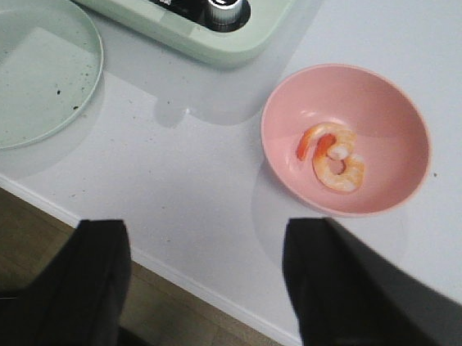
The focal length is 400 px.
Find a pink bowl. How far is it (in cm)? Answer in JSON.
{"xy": [353, 96], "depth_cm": 36.4}
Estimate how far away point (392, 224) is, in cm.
35.2
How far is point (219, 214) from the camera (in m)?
0.353
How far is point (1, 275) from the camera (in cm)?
104.6
